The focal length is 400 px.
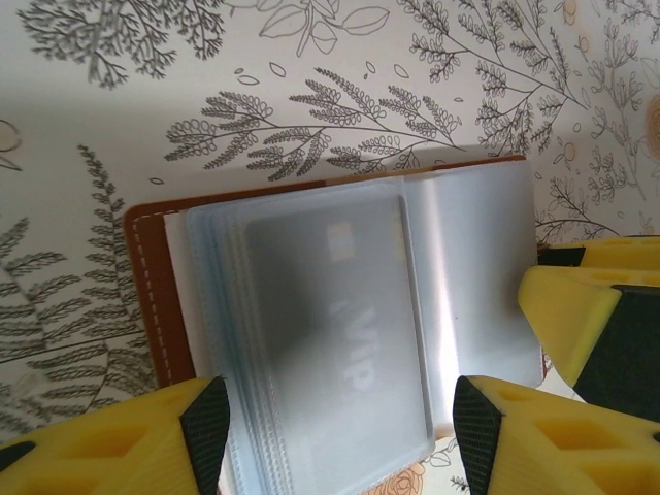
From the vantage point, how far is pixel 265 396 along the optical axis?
0.11 metres

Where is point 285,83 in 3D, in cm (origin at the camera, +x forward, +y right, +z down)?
(12.2, -1.5, -5.0)

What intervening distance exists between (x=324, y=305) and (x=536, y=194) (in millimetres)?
126

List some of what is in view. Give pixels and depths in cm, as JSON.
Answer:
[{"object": "dark grey credit card", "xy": [330, 321], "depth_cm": 11.6}]

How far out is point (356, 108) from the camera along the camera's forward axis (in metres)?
0.14

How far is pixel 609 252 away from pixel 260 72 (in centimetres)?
14.9

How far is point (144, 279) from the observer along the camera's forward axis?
4.00 inches

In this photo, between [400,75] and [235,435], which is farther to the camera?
[400,75]

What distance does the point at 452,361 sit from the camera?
14.3 centimetres

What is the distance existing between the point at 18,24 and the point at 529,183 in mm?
166

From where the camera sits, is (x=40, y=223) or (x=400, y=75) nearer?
(x=40, y=223)

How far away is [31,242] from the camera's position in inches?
3.66

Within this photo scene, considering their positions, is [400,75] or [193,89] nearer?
[193,89]

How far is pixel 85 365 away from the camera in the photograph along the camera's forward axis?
99 mm

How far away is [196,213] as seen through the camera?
99mm

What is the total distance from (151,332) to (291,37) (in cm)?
9.5

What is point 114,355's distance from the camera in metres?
0.10

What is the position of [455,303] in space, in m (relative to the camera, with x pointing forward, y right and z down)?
(0.142, 0.043, 0.020)
